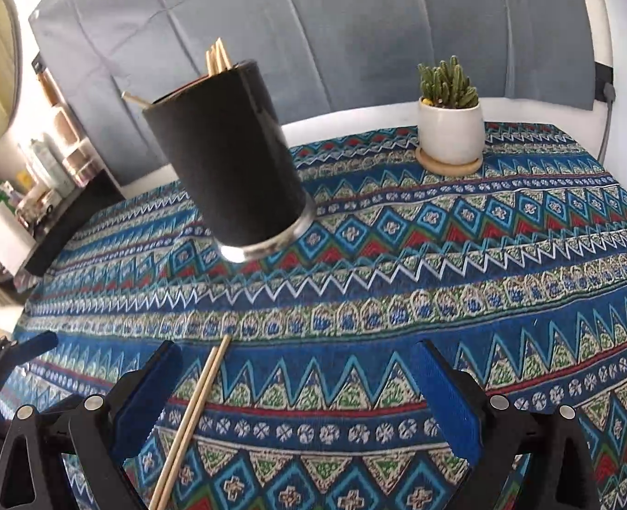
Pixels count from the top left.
the spot at (227, 422) depth	6 inches
farther from lens, the spot at (456, 52) or the spot at (501, 235)	the spot at (456, 52)
the spot at (438, 277) compared to the spot at (110, 175), nearer	the spot at (438, 277)
